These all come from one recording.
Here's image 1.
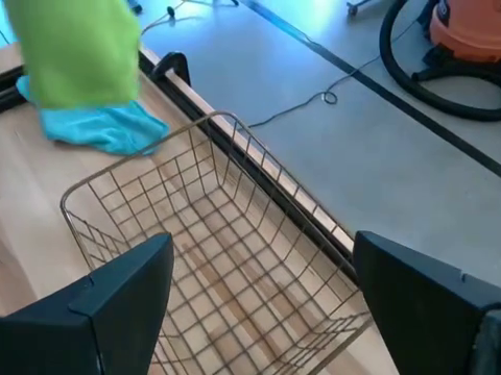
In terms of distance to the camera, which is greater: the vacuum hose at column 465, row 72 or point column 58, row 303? The more distant is the vacuum hose at column 465, row 72.
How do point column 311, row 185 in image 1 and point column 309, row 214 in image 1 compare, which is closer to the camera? Closer: point column 309, row 214 in image 1
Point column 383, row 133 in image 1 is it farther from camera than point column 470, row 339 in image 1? Yes
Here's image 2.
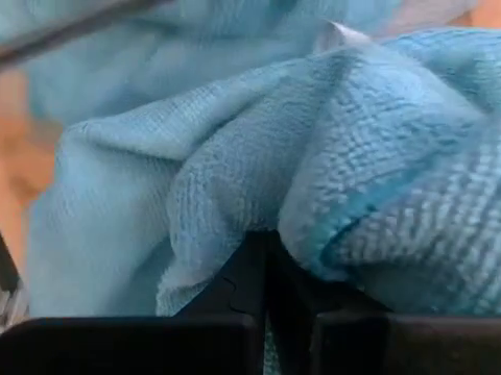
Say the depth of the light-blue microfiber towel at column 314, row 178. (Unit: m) Maybe 0.08 m.
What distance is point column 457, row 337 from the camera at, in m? The depth is 0.04 m.
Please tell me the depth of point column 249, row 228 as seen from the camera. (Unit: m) It's roughly 0.10 m from the lens.
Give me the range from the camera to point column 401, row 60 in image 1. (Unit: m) I'd estimate 2.05 m.
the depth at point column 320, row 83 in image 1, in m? About 1.94 m.
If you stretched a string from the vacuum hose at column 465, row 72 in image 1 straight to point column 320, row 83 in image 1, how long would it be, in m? roughly 0.84 m
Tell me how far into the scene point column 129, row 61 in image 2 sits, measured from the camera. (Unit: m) Looks like 0.15 m.
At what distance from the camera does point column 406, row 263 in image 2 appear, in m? 0.07 m, roughly.
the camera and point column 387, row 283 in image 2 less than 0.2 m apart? Yes
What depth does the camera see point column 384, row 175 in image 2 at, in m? Its depth is about 0.08 m.
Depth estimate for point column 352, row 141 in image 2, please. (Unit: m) 0.08 m, roughly.
